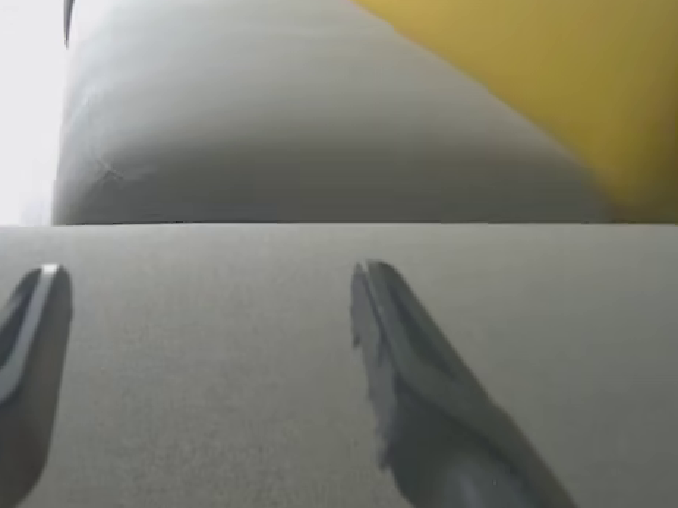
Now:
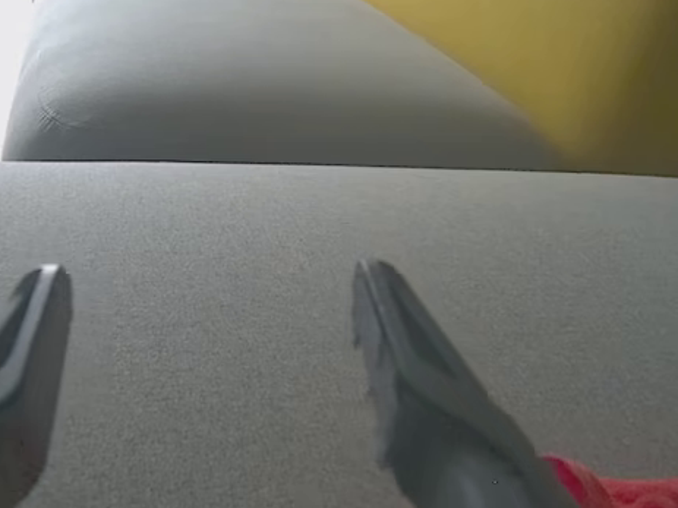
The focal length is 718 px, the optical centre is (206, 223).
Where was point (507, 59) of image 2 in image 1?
[550, 95]
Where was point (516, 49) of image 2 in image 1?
[559, 86]
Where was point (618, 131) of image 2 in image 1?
[670, 172]
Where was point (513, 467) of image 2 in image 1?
on the gripper
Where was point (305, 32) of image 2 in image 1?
[347, 73]
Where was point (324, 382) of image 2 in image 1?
hidden
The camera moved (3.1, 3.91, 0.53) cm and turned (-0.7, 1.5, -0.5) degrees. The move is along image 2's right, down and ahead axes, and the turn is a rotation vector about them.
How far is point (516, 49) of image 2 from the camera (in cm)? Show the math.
Match in image 1: (559, 86)
Lens distortion: small
With the camera's turn undone = (559, 86) rotated by (0.7, -1.5, 0.5) degrees = (538, 82)
Disparity in y = 82 − 49 = 33 px
Pixels from centre = 82 − 223 = -141 px
Depth = (focal length × move down − pixels from centre × move ahead) ÷ disparity = (718 × 3.91 − (-141) × 0.53) ÷ 33 = (2807.38 − (-74.73)) ÷ 33 = 2882.11 ÷ 33 = 87.3 cm
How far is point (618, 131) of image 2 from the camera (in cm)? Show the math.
Match in image 1: (670, 172)
Lens distortion: too large to triangulate
Estimated depth ≈ 74.0 cm
